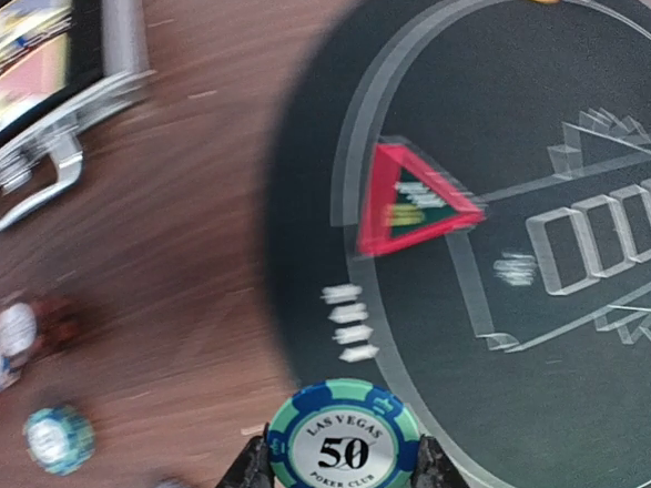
Operator: From the camera, how far is the open metal case near x=52, y=108 (mm)? No need to be exact. Just the number.
Robot: 183
Operator: how far the open metal case near x=52, y=108 from the red triangle marker near x=413, y=199
I need it in mm. No need to be exact. Just the number.
Robot: 228
Operator: Can you tell how far the red triangle marker near x=413, y=199 is from the camera (mm)? No need to be exact. Just the number.
Robot: 194
